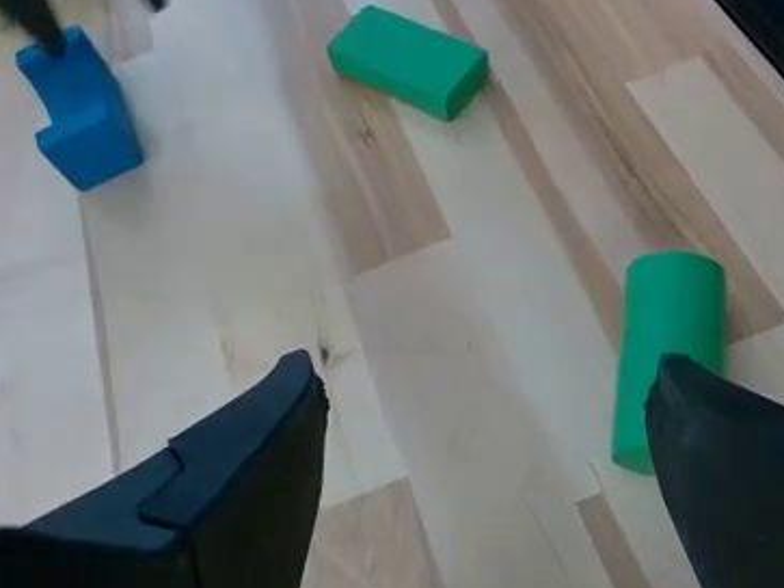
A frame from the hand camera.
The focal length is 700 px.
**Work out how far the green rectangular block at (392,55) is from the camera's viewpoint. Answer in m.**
0.279 metres

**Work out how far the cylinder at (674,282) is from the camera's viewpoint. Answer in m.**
0.202 metres

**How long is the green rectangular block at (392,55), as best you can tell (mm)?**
63 millimetres

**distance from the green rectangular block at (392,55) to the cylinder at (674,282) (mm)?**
145 millimetres

